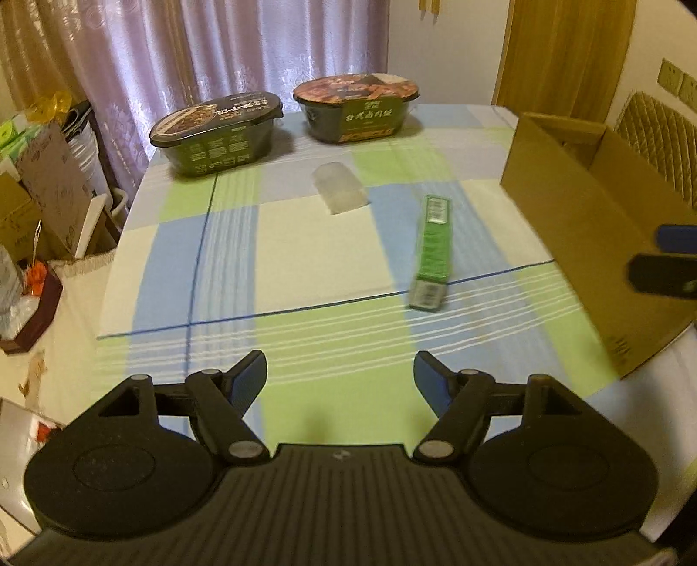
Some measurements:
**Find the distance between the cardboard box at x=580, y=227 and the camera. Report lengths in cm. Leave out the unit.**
29.1

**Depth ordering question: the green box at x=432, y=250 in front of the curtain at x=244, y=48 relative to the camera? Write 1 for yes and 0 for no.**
1

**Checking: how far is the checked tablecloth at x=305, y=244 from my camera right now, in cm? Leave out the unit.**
36.8

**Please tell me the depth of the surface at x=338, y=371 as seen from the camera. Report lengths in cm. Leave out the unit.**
27.5

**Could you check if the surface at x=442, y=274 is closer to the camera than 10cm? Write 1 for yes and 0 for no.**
0

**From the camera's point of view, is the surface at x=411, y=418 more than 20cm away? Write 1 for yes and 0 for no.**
1

